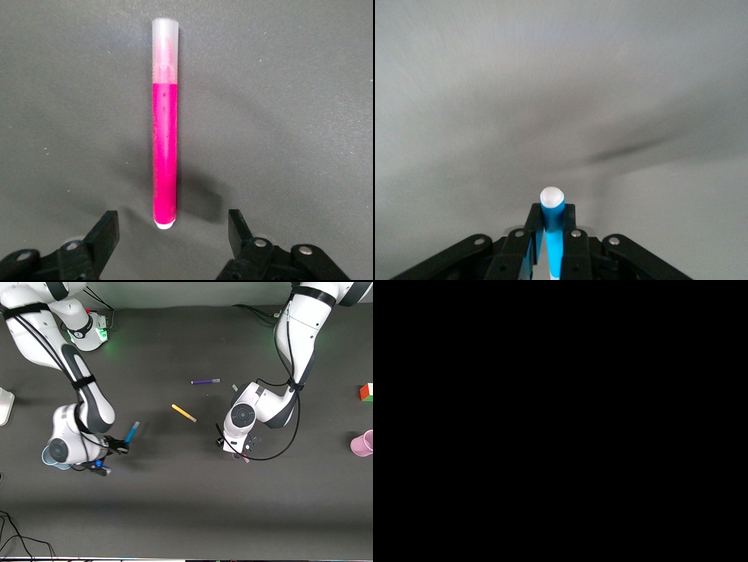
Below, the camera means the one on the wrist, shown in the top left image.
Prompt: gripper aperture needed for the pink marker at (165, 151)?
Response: 1.6 cm

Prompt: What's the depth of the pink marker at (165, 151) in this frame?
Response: 14.7 cm

